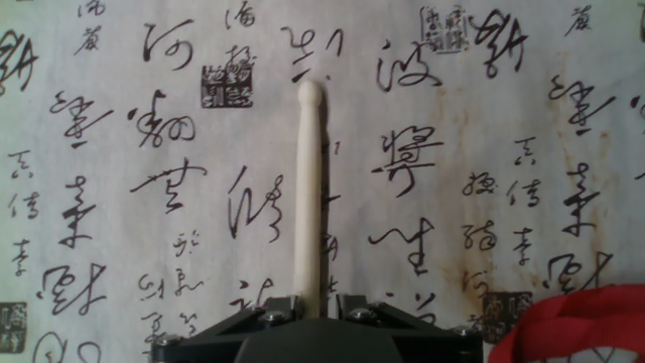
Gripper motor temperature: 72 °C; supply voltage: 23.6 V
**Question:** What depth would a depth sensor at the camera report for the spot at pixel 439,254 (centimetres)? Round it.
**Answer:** 27cm

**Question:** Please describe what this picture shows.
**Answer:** A pale wooden stick with a rounded tip extends from between the dark jaws of a gripper over a surface printed with calligraphy, with a red object at the lower right.

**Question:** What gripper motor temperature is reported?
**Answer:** 72 °C

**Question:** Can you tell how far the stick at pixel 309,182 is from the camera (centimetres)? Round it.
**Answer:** 27cm

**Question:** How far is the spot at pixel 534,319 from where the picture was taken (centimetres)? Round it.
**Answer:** 26cm

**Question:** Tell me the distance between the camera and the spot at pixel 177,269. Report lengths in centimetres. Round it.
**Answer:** 27cm

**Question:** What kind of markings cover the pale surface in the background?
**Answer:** The surface is covered with dark, brush-style East Asian calligraphy and square seal-like stamps.

